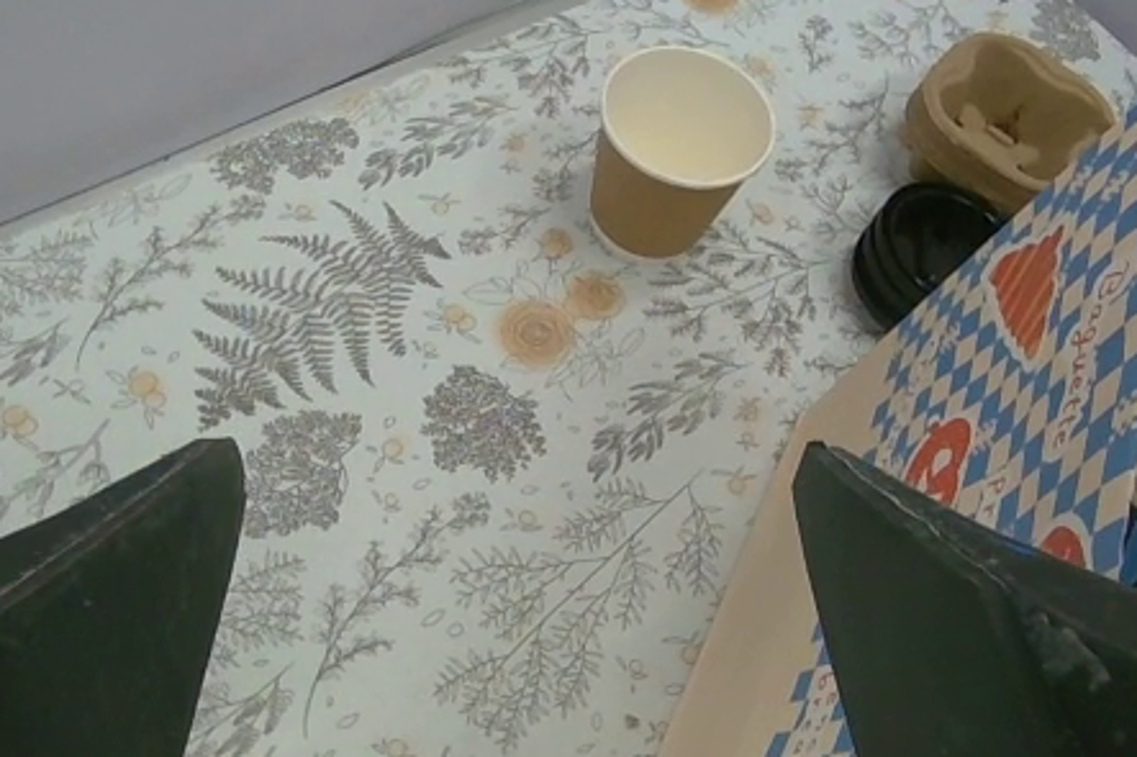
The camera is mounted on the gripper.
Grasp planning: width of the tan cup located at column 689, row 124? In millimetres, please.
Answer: 82 mm
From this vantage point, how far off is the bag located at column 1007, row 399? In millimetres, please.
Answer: 303 mm
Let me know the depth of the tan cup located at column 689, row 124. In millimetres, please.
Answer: 534 mm
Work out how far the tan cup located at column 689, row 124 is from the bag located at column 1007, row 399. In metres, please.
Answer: 0.273 m
